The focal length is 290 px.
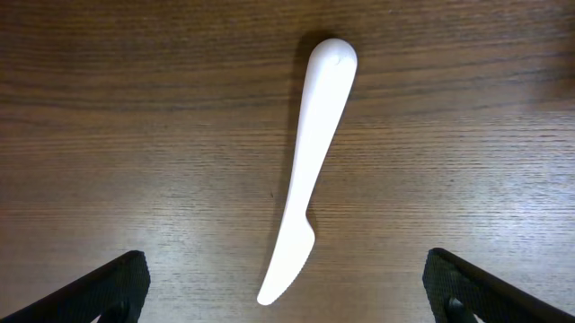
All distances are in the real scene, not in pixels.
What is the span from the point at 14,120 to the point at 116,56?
7.7cm

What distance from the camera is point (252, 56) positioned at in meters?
0.14

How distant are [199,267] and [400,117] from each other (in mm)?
157

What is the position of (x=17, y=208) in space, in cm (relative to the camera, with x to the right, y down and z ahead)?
(-17.7, 3.0, 18.8)

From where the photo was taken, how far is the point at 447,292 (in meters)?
0.08

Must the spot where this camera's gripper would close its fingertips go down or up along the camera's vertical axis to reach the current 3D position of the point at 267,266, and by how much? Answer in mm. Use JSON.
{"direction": "down", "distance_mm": 34}

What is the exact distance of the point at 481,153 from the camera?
0.15m

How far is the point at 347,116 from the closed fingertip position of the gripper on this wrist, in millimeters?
82

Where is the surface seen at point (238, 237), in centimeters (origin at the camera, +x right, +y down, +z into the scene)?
(-3.1, 4.7, 18.2)

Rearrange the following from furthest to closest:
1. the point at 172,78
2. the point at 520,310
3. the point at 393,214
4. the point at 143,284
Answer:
1. the point at 393,214
2. the point at 172,78
3. the point at 143,284
4. the point at 520,310

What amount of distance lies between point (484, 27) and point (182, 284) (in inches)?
9.02

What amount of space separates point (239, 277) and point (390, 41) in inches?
6.59

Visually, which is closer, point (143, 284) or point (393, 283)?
point (143, 284)

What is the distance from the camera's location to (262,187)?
0.545ft

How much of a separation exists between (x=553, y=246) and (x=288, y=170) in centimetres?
15.9

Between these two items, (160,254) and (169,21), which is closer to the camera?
(169,21)

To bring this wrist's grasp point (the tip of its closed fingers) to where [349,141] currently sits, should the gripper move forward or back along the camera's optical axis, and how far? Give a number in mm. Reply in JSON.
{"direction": "forward", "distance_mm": 56}

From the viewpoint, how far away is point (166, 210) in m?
0.18

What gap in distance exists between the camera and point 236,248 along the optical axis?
0.610 ft

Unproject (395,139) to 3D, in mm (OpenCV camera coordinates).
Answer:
(55, -12, 149)

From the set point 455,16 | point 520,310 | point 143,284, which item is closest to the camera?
point 520,310

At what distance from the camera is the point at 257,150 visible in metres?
0.16

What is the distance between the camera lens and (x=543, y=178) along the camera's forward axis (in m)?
0.15

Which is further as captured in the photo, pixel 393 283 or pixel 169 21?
pixel 393 283

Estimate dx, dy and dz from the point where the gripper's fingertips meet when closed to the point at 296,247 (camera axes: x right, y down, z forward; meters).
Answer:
(0.006, 0.018, 0.081)

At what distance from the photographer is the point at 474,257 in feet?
0.57

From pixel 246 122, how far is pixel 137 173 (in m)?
0.07
